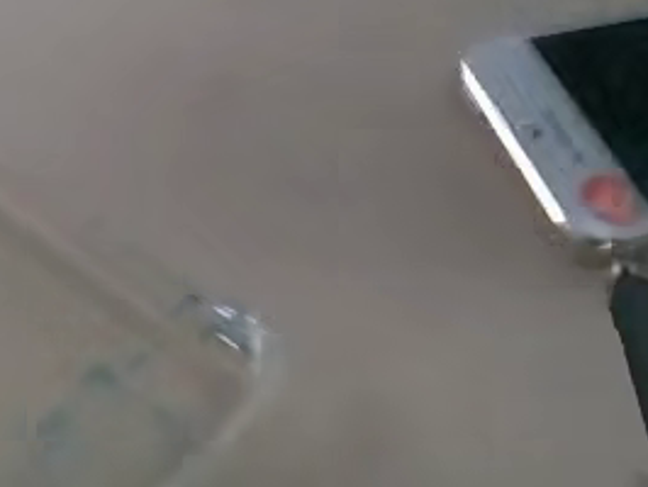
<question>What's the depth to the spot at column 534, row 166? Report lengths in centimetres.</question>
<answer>~18.3 cm.</answer>
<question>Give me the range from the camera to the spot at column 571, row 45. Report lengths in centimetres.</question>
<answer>~20.3 cm.</answer>
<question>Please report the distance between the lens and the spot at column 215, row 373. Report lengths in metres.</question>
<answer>~0.155 m.</answer>
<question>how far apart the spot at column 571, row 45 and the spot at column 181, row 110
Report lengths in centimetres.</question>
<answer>~8.0 cm.</answer>
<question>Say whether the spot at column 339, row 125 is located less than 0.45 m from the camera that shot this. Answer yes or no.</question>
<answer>Yes.</answer>
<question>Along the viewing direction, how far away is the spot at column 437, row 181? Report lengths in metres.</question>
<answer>~0.184 m.</answer>
